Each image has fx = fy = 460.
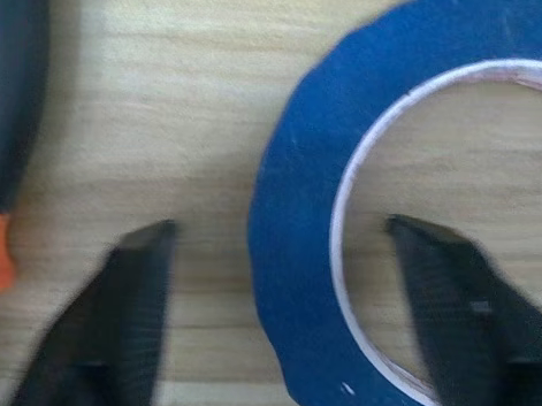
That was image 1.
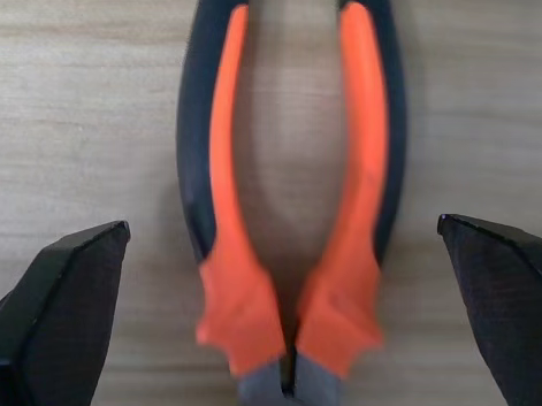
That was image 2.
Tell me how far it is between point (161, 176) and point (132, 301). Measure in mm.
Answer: Around 33 millimetres
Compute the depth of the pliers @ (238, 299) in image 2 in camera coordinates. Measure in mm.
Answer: Around 103 millimetres
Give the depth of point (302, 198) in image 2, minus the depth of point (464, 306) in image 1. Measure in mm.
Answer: 43 millimetres
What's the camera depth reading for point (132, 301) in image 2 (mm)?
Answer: Around 115 millimetres
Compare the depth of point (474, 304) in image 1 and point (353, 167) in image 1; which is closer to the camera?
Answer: Point (474, 304) in image 1
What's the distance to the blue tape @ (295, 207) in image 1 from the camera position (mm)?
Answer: Around 102 millimetres
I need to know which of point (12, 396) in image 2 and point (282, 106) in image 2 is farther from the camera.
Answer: Point (282, 106) in image 2
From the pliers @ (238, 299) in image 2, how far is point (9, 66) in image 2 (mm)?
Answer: Around 87 millimetres
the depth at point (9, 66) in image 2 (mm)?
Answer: Around 116 millimetres
